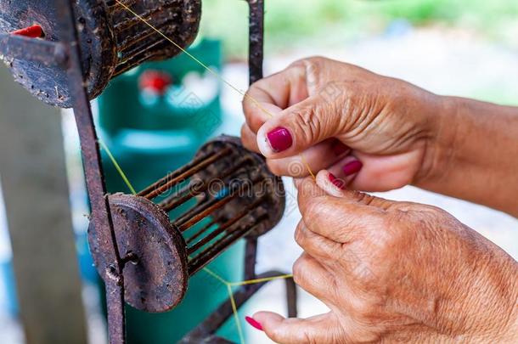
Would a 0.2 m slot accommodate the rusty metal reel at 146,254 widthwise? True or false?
true
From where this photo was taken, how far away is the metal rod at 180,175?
0.539 m
